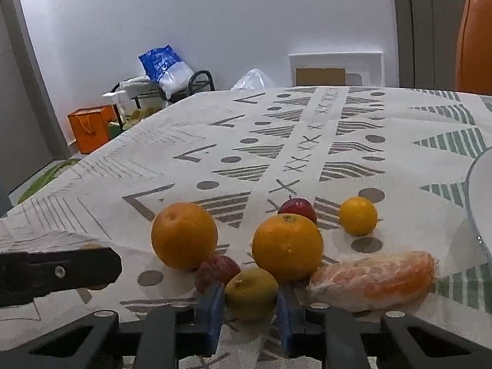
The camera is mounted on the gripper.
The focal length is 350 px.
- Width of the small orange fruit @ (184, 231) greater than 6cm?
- No.
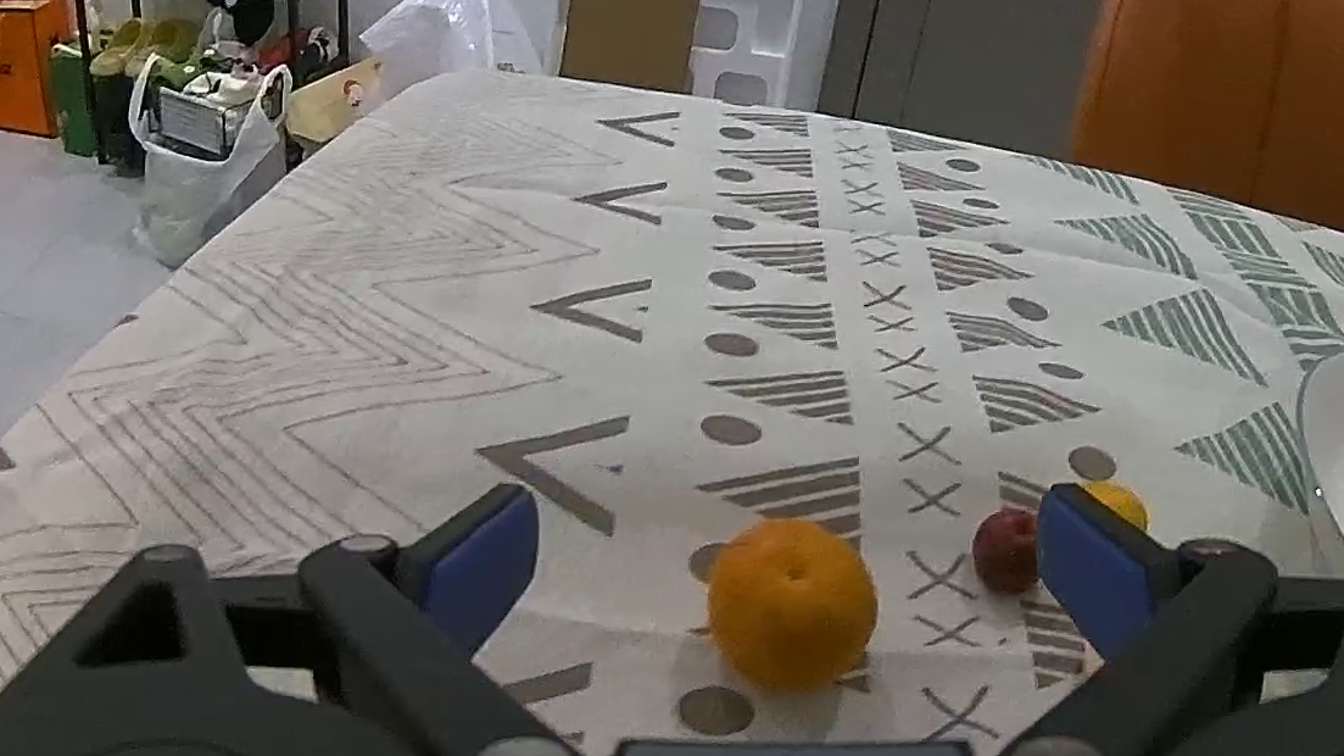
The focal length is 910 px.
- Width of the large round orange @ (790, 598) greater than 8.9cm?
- No.
